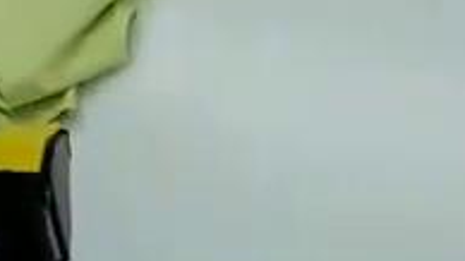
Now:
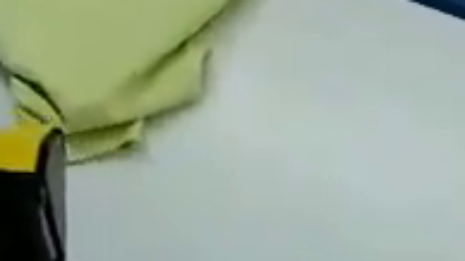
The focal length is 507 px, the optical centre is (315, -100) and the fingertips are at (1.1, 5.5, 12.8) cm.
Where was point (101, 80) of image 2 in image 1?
[34, 53]
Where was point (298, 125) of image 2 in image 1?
[226, 77]
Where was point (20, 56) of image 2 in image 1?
out of view
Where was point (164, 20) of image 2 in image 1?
out of view
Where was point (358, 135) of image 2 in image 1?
[286, 81]
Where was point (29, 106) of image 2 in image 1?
out of view
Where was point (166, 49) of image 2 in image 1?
[93, 14]
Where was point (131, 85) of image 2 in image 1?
[61, 54]
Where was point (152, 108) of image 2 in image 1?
[84, 75]
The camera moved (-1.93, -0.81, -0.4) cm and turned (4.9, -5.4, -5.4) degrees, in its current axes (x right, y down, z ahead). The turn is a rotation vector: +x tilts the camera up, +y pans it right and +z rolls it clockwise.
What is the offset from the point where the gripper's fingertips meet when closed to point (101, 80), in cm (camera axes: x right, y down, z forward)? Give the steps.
Match in image 1: (34, 53)
Lens distortion: too large to triangulate
Estimated depth: about 22.4 cm
Right of the camera: about -10.6 cm
Down from the camera: about 8.9 cm
Offset = (right, down, depth) - fingertips = (-10.6, 8.9, 22.4) - (1.1, 5.5, 12.8) = (-11.7, 3.4, 9.6) cm
Between the fingers? no
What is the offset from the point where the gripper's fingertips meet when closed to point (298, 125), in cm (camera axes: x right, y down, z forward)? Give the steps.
Match in image 1: (226, 77)
Lens distortion: too large to triangulate
Estimated depth: about 21.2 cm
Right of the camera: about -0.8 cm
Down from the camera: about 10.1 cm
Offset = (right, down, depth) - fingertips = (-0.8, 10.1, 21.2) - (1.1, 5.5, 12.8) = (-1.9, 4.6, 8.4) cm
Between the fingers? no
